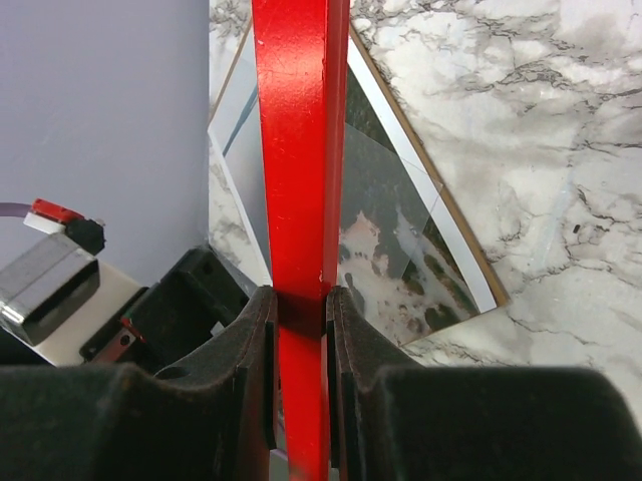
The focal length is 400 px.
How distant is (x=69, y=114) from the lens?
53.6 cm

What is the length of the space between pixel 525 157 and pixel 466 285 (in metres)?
0.10

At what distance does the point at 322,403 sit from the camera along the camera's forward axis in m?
0.15

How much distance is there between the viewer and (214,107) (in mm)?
577

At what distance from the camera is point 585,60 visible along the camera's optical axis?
0.22m

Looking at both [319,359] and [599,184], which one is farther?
[599,184]

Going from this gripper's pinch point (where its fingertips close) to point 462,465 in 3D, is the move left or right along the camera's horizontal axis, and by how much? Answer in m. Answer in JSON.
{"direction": "right", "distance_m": 0.016}

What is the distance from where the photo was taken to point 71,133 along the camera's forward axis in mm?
545

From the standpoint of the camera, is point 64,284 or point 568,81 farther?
point 568,81

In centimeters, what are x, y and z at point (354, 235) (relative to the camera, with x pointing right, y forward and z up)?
(3.0, 38.3, 0.6)

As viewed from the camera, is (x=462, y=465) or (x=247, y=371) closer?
(x=462, y=465)

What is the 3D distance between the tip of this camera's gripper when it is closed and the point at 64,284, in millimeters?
109

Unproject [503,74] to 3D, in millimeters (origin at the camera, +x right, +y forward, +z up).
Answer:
(117, 254, 109)

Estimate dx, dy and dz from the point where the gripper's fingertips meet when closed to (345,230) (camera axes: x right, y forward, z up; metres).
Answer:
(0.028, 0.244, 0.031)

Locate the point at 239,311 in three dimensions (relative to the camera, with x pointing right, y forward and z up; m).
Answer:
(-0.051, 0.240, -0.042)

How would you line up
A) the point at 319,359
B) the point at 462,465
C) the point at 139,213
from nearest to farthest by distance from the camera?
the point at 462,465, the point at 319,359, the point at 139,213

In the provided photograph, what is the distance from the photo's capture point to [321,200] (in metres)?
0.11

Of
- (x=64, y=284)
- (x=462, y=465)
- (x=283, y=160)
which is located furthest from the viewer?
(x=64, y=284)

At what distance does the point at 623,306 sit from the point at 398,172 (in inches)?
7.04

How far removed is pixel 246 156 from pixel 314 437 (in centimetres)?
41.9

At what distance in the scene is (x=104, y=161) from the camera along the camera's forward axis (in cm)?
58.4

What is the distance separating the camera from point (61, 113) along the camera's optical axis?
0.53m

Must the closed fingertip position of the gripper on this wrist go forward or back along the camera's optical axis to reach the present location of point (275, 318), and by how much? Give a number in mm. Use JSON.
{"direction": "back", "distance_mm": 43}

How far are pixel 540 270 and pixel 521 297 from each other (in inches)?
0.96

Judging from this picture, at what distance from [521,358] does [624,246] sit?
0.10 metres

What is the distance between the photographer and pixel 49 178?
0.55 metres

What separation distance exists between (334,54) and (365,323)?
68 millimetres
